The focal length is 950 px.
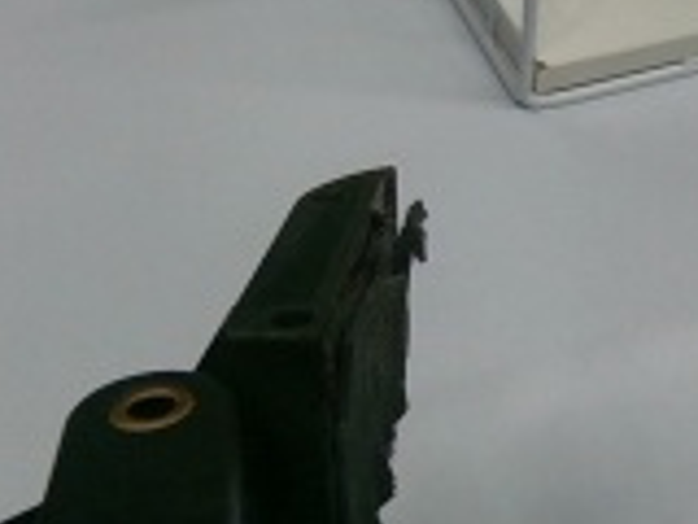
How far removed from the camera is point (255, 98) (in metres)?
0.281

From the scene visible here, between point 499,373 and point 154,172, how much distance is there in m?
0.112

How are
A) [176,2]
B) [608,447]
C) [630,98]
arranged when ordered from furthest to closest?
[176,2] > [630,98] > [608,447]

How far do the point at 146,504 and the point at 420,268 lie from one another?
17.2 centimetres

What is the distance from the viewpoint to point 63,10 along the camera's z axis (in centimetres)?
31.6

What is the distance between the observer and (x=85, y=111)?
0.283 meters

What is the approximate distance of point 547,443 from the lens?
0.658 ft

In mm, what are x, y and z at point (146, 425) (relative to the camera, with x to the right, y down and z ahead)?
(-14, 12, 73)

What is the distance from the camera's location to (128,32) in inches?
12.04

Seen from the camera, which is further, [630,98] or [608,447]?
[630,98]

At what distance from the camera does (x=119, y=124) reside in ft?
0.914

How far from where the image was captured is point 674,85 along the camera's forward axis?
0.268 m

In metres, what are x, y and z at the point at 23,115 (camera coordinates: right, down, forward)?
(-0.091, -0.042, 0.285)

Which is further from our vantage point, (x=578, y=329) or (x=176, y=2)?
(x=176, y=2)

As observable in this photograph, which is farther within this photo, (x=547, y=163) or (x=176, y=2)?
(x=176, y=2)

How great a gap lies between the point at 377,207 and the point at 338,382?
2.5 centimetres

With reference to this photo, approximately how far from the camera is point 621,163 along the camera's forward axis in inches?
9.84

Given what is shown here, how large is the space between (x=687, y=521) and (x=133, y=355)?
0.127 meters

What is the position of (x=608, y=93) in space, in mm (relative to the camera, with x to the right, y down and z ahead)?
(76, -49, 268)

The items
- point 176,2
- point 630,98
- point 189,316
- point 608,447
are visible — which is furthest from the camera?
point 176,2

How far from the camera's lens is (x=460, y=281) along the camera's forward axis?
23.1 cm

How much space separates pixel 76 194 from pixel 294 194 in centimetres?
5.7

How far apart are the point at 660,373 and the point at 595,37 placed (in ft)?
0.347
